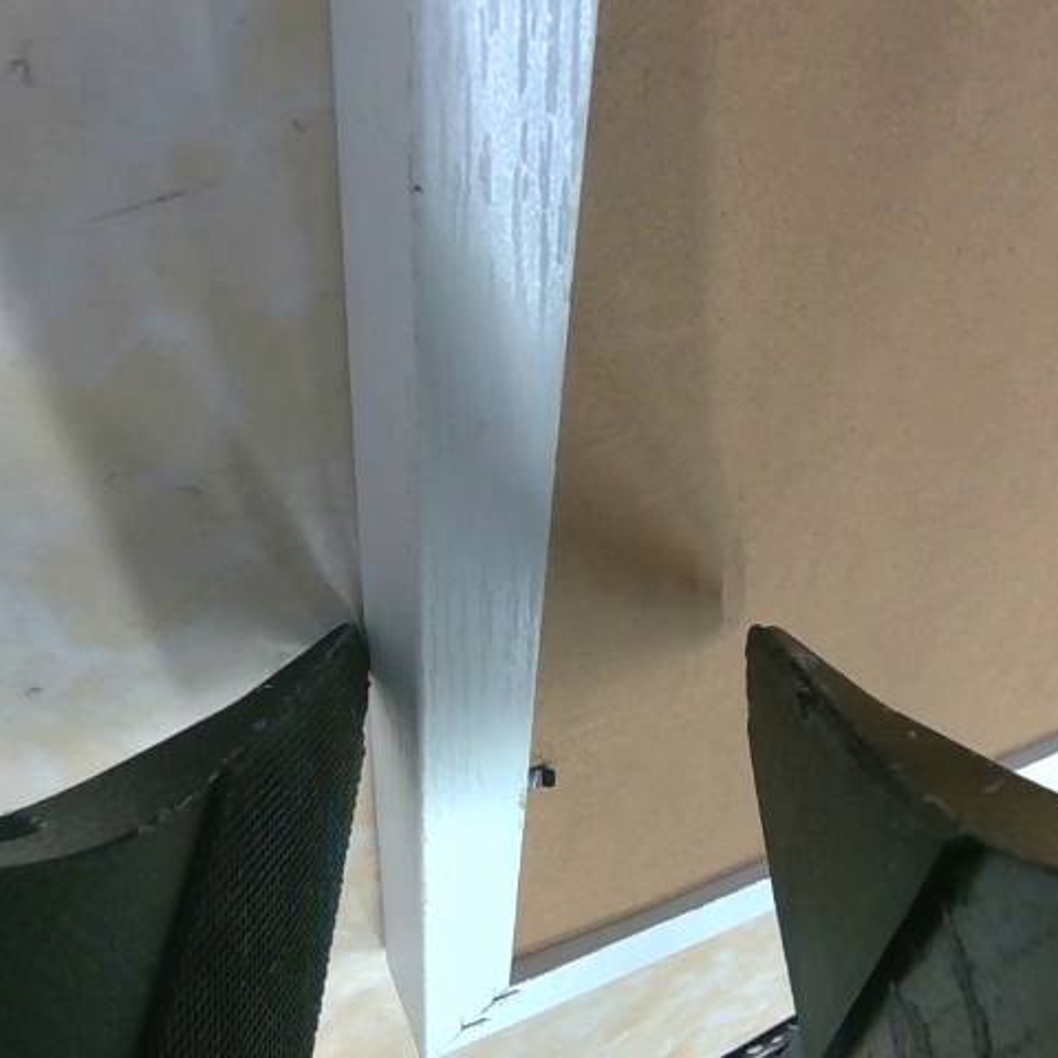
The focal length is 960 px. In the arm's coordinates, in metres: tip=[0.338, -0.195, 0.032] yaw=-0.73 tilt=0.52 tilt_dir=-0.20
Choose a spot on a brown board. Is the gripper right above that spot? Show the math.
Brown board: at (1021, 391)
Going straight down, the gripper lands at: (555, 644)
Offset right in the picture ~ 0.096 m
Offset up in the picture ~ 0.022 m
Picture right, in the arm's axes = (cos(yaw), sin(yaw)) = (cos(-0.73), sin(-0.73)) = (0.745, -0.667)
Picture up, in the arm's axes = (-sin(yaw), cos(yaw)) = (0.667, 0.745)
Move = offset right * picture right + offset up * picture up = 0.096 * (0.745, -0.667) + 0.022 * (0.667, 0.745) = (0.086, -0.048) m
Goal = tip + move = (0.338, -0.195) + (0.086, -0.048) = (0.424, -0.243) m
Length of the move = sqrt(0.086**2 + (-0.048)**2) = 0.098 m
Lined up (within 0.02 m)? 0.098 >= 0.02, so no
